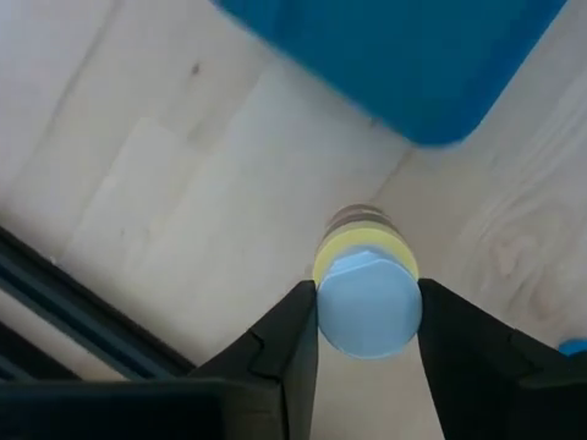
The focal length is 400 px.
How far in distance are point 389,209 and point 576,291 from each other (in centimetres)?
11.3

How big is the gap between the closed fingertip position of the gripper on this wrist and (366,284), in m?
0.02

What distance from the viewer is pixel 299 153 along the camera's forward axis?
0.22 meters

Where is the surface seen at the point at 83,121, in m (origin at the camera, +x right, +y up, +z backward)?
(-0.122, 0.058, -0.243)

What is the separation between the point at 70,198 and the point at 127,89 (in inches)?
2.94

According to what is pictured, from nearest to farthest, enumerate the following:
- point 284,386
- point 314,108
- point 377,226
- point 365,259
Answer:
1. point 284,386
2. point 365,259
3. point 377,226
4. point 314,108

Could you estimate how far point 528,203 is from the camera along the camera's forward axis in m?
0.20

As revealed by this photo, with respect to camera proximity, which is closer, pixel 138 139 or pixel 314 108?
pixel 314 108

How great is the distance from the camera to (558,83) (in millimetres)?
195

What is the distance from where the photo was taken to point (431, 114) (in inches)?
5.99

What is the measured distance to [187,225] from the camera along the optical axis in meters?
0.24

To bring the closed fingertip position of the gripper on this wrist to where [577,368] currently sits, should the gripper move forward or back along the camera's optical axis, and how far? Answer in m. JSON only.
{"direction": "back", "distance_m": 0.052}

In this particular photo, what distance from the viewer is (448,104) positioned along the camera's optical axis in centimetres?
15.2

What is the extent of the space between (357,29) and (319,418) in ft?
0.70

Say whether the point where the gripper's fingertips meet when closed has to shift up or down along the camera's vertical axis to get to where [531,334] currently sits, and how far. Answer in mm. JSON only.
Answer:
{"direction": "down", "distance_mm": 44}

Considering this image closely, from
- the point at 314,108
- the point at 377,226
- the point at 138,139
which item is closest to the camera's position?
the point at 377,226

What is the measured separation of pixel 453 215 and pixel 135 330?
7.79 inches

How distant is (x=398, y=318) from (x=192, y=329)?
0.594 ft

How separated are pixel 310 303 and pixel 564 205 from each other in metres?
0.18

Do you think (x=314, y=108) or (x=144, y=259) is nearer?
(x=314, y=108)

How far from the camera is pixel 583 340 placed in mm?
205

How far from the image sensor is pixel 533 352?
0.06 m

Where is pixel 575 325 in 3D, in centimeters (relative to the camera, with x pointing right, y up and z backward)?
(15.7, -5.9, -20.6)

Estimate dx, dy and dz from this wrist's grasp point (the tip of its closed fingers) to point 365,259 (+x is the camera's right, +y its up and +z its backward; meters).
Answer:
(-0.002, 0.011, 0.014)

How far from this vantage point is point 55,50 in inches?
9.48

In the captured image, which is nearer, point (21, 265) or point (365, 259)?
point (365, 259)

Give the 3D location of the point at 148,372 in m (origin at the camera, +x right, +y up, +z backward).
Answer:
(-0.082, -0.087, -0.232)
